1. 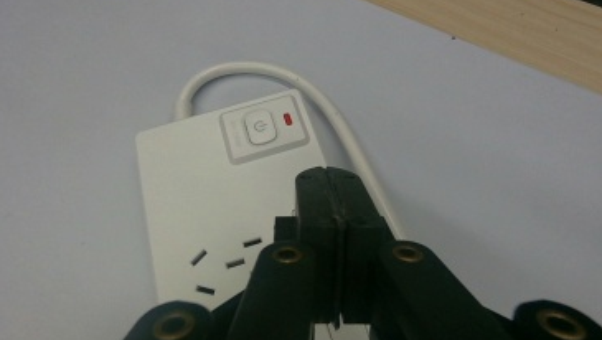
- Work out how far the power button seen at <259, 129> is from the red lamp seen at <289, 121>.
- 15 millimeters
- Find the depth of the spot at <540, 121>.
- 199 millimeters
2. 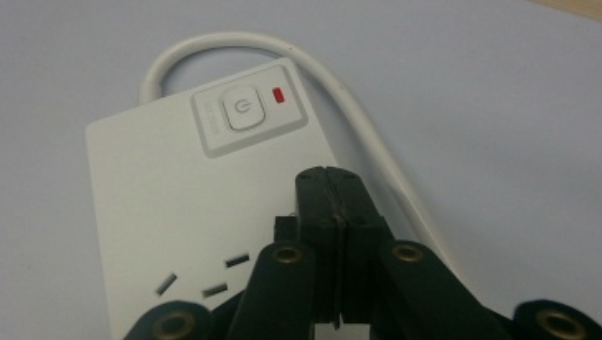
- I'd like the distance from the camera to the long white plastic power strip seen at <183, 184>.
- 122 millimeters
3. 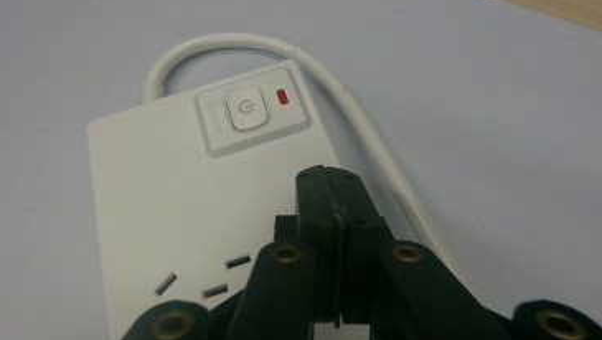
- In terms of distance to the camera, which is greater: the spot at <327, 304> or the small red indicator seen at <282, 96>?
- the small red indicator seen at <282, 96>
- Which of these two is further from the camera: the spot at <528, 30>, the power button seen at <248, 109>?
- the spot at <528, 30>
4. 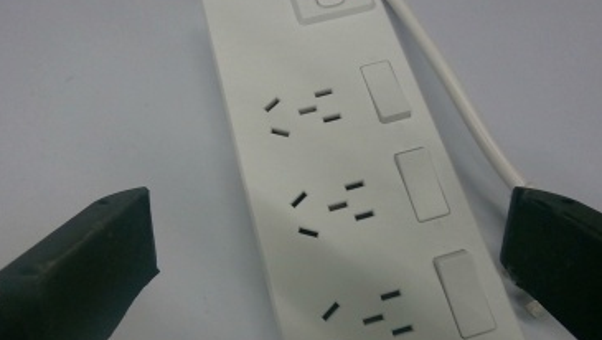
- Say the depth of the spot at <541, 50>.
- 195 millimeters
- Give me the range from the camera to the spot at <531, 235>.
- 84 millimeters
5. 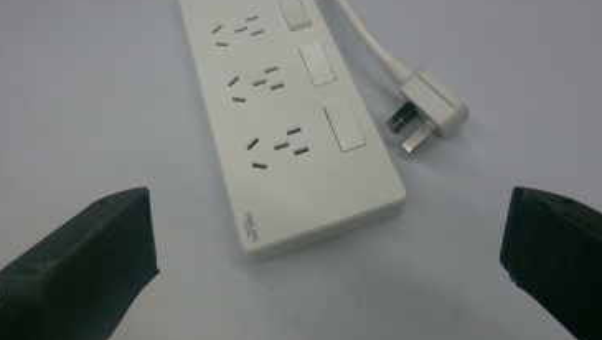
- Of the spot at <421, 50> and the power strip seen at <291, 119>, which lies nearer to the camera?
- the power strip seen at <291, 119>
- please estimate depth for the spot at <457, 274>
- 182 millimeters
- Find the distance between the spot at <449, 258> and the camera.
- 186 millimeters
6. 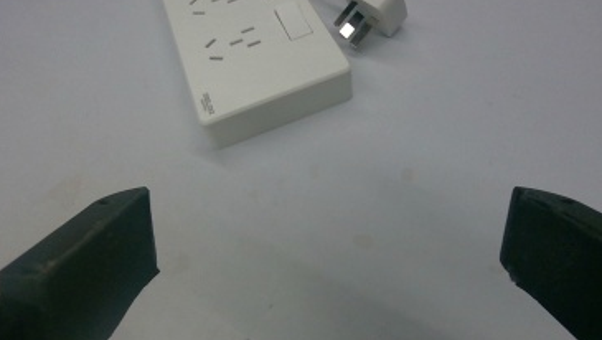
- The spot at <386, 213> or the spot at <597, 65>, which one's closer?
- the spot at <386, 213>
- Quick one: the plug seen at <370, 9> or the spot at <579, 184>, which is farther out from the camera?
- the plug seen at <370, 9>
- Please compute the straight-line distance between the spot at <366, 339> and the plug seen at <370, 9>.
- 175 millimeters
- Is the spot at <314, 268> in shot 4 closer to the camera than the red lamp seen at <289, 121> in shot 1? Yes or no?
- yes
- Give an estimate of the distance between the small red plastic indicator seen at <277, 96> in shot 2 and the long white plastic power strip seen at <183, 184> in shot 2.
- 46 millimeters
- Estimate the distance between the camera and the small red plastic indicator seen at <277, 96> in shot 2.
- 131 millimeters
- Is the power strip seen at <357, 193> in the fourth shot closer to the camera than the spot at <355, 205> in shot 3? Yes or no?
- no
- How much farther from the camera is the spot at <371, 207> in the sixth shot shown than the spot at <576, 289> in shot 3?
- 51 millimeters
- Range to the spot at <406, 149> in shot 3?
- 151 millimeters
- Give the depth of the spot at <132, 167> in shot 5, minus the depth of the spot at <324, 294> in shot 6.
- 62 millimeters
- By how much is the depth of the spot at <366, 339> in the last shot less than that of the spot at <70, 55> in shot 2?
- 32 millimeters
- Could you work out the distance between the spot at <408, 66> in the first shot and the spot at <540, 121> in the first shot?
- 78 millimeters
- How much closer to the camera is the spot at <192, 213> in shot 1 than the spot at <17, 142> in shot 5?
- 81 millimeters
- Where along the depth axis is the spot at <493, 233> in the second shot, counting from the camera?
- 135 millimeters
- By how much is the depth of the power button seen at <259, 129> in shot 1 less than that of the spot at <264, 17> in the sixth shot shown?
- 48 millimeters
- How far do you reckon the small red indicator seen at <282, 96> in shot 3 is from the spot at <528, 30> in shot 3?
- 128 millimeters
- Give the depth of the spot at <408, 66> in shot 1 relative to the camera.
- 216 millimeters
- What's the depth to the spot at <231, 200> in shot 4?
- 169 millimeters
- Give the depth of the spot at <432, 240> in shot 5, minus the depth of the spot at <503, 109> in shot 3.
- 33 millimeters
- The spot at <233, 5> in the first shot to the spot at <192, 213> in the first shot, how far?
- 154 millimeters
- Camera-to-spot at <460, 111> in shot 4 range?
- 165 millimeters
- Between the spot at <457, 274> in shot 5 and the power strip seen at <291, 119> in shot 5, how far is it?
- 118 millimeters
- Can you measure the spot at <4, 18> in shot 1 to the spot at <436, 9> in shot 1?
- 299 millimeters
